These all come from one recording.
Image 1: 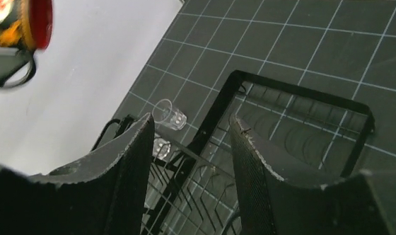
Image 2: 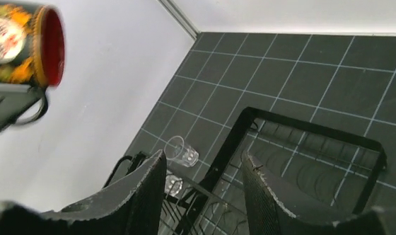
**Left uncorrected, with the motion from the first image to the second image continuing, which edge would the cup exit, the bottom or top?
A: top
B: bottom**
B

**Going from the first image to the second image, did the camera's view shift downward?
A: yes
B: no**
B

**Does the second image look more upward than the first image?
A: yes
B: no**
A

